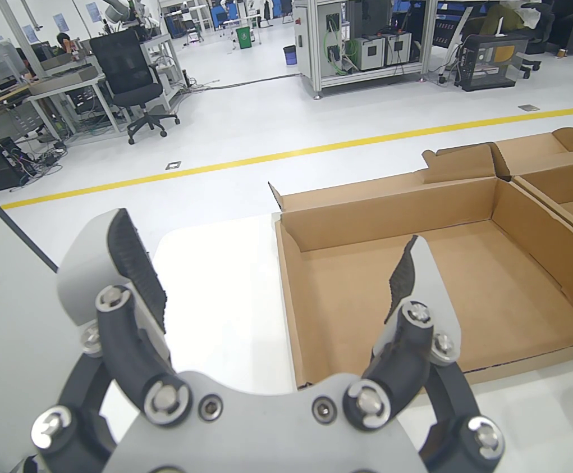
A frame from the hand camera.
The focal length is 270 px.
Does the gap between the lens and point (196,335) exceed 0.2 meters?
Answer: yep
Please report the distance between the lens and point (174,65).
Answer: 358.3 centimeters
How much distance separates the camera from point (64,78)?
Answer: 260.3 centimeters
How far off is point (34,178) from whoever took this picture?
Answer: 244.4 centimeters
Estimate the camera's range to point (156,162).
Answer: 229.3 centimeters
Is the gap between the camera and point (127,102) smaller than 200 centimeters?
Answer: nope
